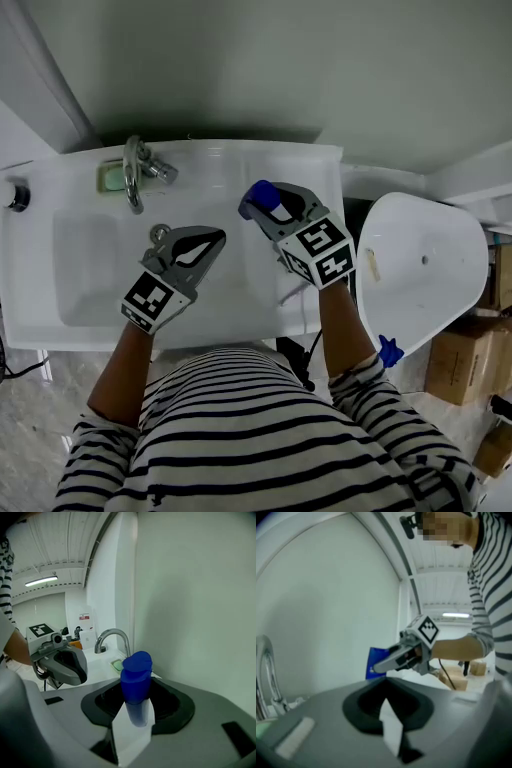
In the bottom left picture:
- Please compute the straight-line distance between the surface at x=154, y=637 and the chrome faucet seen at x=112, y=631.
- 30.3 centimetres
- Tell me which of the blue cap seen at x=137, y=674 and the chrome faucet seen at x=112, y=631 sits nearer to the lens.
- the blue cap
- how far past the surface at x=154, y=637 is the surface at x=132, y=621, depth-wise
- 15.0 centimetres
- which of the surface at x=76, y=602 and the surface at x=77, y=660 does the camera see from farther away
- the surface at x=76, y=602
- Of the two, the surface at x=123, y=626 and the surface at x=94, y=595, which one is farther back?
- the surface at x=94, y=595
